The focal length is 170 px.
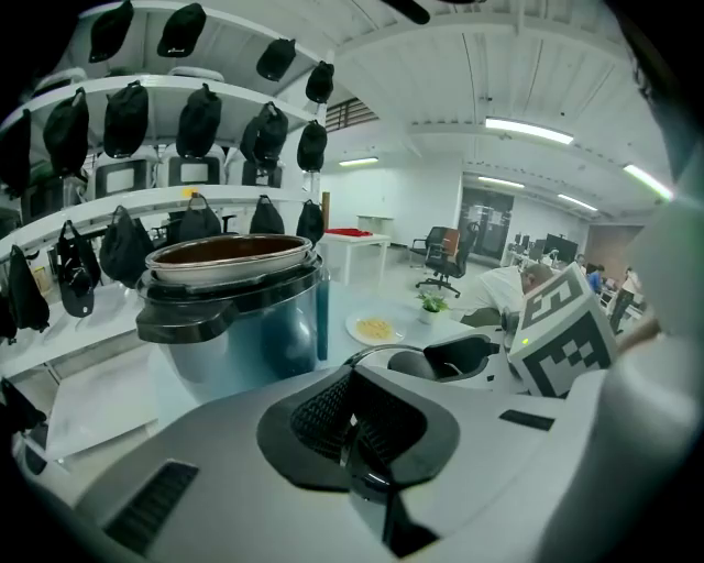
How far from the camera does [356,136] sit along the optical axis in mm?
3134

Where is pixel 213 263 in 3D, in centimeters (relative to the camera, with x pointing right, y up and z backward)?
(-10.7, 1.6, -11.0)

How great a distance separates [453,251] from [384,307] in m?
3.593

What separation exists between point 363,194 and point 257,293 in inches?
188.84

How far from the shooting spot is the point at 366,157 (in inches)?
147.42

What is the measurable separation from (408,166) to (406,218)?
4.340 feet

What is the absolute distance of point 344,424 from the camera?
8.4 cm

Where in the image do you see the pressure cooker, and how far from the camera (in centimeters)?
(231,308), 10.7 centimeters

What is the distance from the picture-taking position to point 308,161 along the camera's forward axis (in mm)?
686

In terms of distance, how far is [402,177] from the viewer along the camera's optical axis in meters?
3.653

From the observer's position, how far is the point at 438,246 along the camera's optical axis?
10.125 feet

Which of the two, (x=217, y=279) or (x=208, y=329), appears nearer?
(x=208, y=329)

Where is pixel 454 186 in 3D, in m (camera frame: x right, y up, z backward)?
(2.459, 2.285, -3.189)

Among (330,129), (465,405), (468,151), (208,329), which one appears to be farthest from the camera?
(330,129)

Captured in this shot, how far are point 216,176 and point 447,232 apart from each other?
12.488 ft

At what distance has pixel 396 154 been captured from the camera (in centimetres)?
352.4

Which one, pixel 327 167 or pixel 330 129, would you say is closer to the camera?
pixel 330 129

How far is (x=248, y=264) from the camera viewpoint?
126mm
